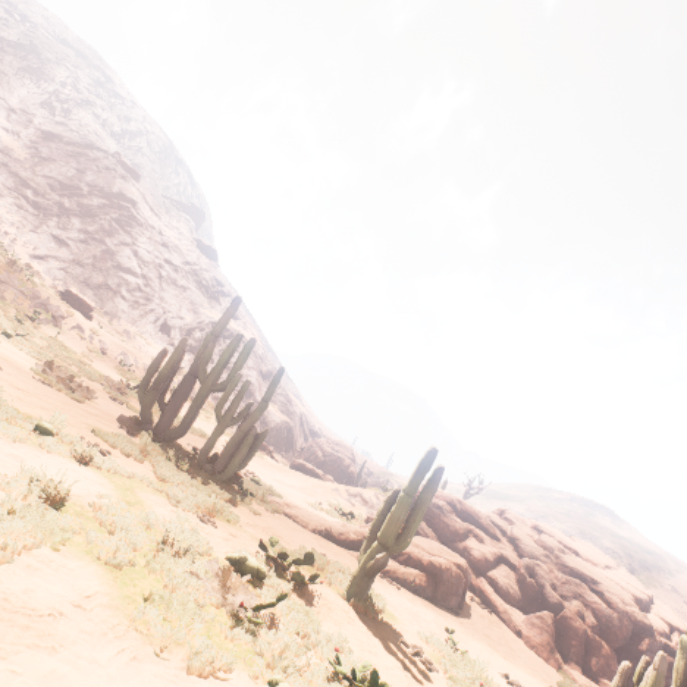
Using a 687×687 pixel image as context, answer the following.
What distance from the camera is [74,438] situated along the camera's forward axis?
871 centimetres

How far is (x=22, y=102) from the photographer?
188 ft

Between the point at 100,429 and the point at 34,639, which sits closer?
the point at 34,639

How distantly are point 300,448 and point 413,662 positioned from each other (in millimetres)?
46571

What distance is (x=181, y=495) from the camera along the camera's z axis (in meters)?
9.35

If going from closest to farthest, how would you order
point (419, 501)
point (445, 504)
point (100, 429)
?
1. point (419, 501)
2. point (100, 429)
3. point (445, 504)

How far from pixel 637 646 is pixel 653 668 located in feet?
40.6

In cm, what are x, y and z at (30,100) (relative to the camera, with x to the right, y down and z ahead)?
(-4201, -3252, 5855)

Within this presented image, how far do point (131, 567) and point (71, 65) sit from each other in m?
87.1

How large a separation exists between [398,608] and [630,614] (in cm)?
1177

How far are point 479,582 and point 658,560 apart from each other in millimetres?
67209

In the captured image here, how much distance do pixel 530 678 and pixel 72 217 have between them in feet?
161

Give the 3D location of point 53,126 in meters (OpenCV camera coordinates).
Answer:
(-38.39, -28.64, 58.21)

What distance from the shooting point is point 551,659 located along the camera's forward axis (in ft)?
55.8

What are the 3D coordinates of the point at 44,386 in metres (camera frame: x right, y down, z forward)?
(-8.22, 1.16, 12.49)

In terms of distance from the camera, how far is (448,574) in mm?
15708

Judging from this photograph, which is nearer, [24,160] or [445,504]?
[445,504]

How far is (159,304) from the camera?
4566 centimetres

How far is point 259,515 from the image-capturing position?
41.7ft

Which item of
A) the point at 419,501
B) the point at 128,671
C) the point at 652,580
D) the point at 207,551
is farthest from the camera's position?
the point at 652,580

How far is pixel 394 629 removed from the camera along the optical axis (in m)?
9.85

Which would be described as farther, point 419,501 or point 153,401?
point 153,401

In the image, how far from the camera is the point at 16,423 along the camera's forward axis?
7688mm
